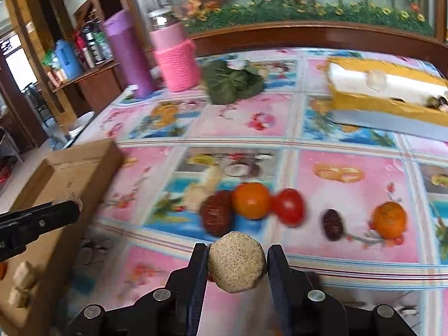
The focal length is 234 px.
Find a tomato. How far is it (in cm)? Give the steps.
Position in the image: (288, 206)
Edge pixels: (278, 192), (303, 222)
Apparent span = sqrt((303 - 278)**2 + (222 - 192)**2) = 39 px
Physical span ~ 3.3 cm
Distance from the camera = focal length * physical span / apparent span = 234 * 3.3 / 39 = 19.8 cm
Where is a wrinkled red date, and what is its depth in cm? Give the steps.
Position in the image: (216, 217)
Edge pixels: (199, 217), (235, 210)
Apparent span = sqrt((235 - 199)**2 + (217 - 210)**2) = 37 px
Physical span ~ 3.1 cm
Distance from the camera = focal length * physical span / apparent span = 234 * 3.1 / 37 = 19.6 cm
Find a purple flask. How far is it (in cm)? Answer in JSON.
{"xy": [126, 52], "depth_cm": 41.0}
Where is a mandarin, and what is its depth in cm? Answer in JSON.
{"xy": [389, 220], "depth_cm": 15.4}
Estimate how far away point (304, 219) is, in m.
0.200
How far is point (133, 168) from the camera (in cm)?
30.2
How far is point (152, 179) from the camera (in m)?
0.277
